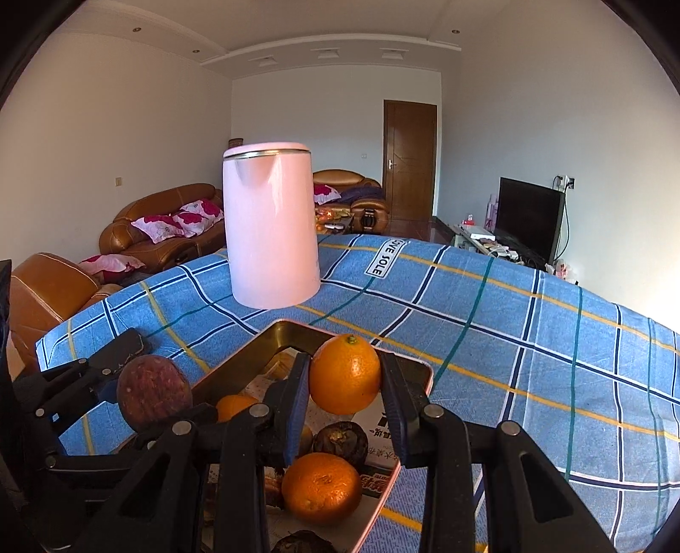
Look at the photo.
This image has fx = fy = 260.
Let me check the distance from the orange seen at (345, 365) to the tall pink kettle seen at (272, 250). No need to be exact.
25 centimetres
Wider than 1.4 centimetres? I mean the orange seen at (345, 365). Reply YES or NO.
YES
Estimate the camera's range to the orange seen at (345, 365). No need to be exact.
10 centimetres
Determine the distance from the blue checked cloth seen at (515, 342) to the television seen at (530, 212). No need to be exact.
157 centimetres
